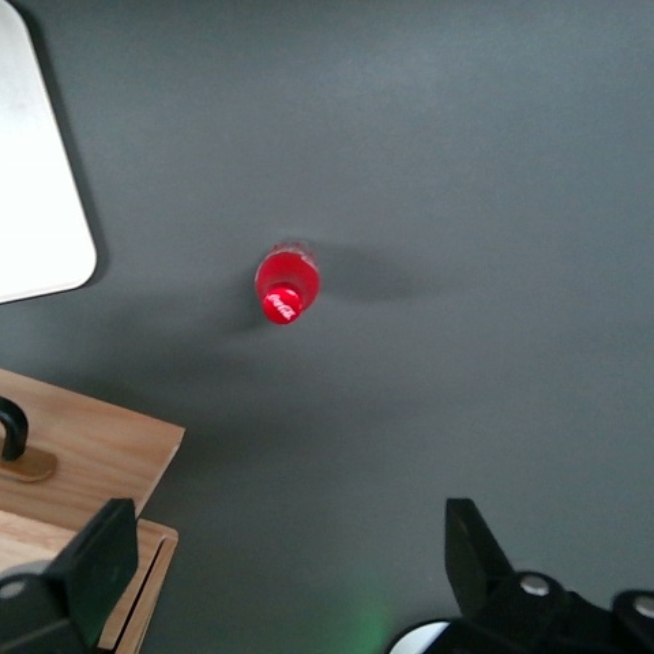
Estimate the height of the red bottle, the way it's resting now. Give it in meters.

0.181 m

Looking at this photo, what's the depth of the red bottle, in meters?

0.372 m

